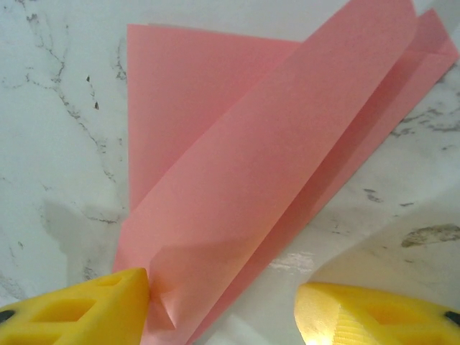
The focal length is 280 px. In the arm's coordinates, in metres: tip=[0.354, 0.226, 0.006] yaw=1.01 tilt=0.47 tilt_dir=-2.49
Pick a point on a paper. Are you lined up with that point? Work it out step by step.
Paper: at (238, 118)
Going straight down, the gripper lands at: (234, 280)
Error right in the picture ≈ 0.001 m
Error up in the picture ≈ 0.054 m
Picture right, in the arm's axes = (cos(yaw), sin(yaw)) = (cos(1.01), sin(1.01)) = (0.532, 0.847)
Picture up, in the arm's axes = (-sin(yaw), cos(yaw)) = (-0.847, 0.532)
Move = error right × picture right + error up × picture up = 0.001 × (0.532, 0.847) + 0.054 × (-0.847, 0.532) = (-0.045, 0.030) m
Target = tip + move = (0.354, 0.226) + (-0.045, 0.030) = (0.309, 0.256) m
Distance to move = √((-0.045)² + 0.030²) = 0.054 m
Lined up (within 0.02 m)? 0.054 ≥ 0.02, so no
